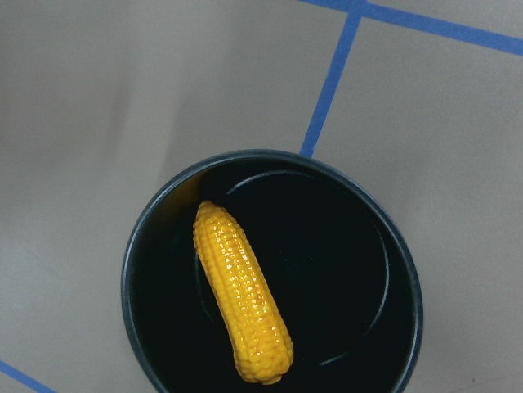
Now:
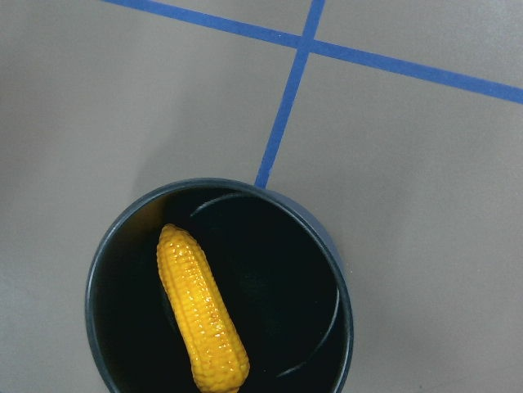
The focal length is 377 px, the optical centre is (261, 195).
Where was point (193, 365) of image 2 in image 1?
[236, 350]
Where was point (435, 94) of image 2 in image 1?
[501, 64]
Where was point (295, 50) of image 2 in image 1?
[346, 14]
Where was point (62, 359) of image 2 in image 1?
[87, 342]
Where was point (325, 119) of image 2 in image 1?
[377, 91]
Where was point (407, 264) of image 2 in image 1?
[463, 248]
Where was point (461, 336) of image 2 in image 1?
[519, 325]
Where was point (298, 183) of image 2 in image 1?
[345, 160]
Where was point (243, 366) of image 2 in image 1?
[289, 351]
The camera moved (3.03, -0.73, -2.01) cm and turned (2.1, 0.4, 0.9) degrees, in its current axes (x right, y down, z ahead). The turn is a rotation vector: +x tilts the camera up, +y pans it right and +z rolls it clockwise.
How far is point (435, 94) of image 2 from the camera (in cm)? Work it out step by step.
Match in image 1: (501, 64)
Lens distortion: small
Corrected for the turn = (501, 64) rotated by (-2.1, -0.4, -0.9) degrees = (493, 76)
Parallax in x = 493 - 435 = 58 px
Pixels from centre = 493 - 261 = 232 px
Depth = (focal length * move right - pixels from centre * move ahead) / parallax = (377 * 3.03 - 232 * (-2.01)) / 58 = (1142.31 - (-466.32)) / 58 = 1608.63 / 58 = 27.7 cm
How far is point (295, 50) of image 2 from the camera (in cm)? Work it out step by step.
Match in image 1: (346, 14)
Lens distortion: small
Corrected for the turn = (346, 14) rotated by (-2.1, -0.4, -0.9) degrees = (339, 30)
Parallax in x = 339 - 295 = 44 px
Pixels from centre = 339 - 261 = 78 px
Depth = (focal length * move right - pixels from centre * move ahead) / parallax = (377 * 3.03 - 78 * (-2.01)) / 44 = (1142.31 - (-156.78)) / 44 = 1299.09 / 44 = 29.5 cm
